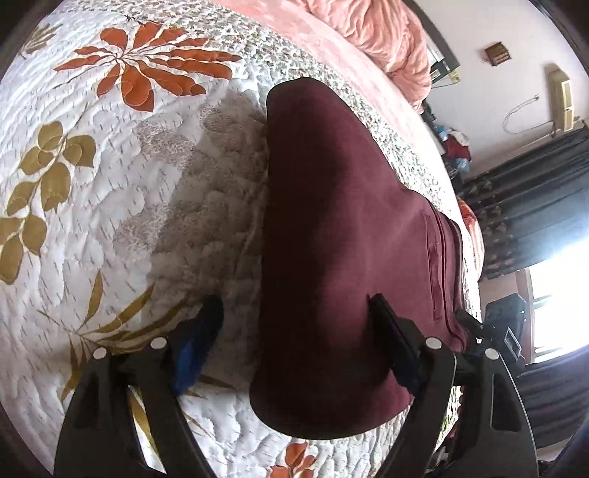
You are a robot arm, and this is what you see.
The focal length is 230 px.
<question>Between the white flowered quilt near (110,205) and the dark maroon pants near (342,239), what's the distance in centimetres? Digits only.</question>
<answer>11.6</answer>
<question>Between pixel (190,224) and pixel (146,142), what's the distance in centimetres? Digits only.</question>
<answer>6.0</answer>
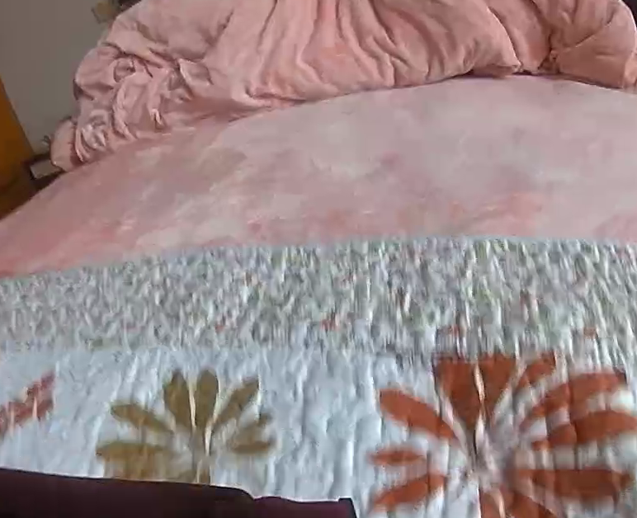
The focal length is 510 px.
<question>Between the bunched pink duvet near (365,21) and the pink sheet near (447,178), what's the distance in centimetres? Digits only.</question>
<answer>66.2</answer>
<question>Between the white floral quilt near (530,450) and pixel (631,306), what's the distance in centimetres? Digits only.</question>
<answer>17.0</answer>
